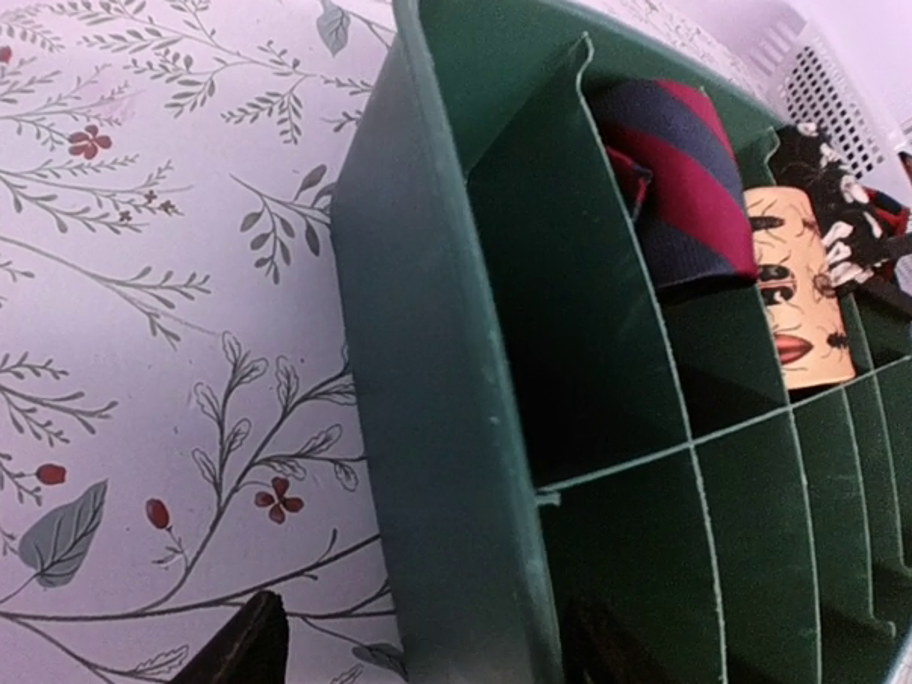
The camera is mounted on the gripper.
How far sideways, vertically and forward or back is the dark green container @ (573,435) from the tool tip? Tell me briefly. 3.9cm to the right, 1.1cm up and 4.8cm forward, relative to the hand.
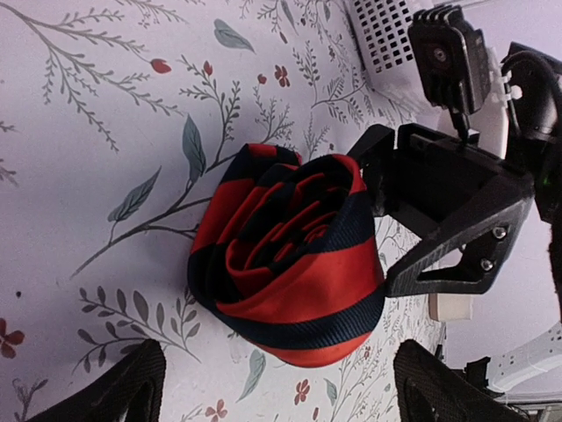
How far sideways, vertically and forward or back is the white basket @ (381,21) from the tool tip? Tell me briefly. 11.4cm to the right, 15.5cm up and 28.0cm forward, relative to the hand.
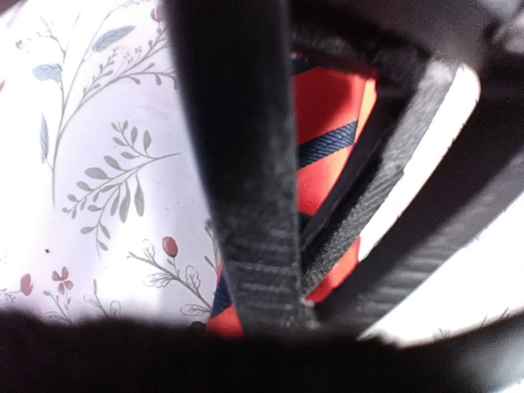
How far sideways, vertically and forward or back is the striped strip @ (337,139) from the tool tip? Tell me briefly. 2.6cm to the right, 6.4cm up and 2.7cm forward, relative to the hand.
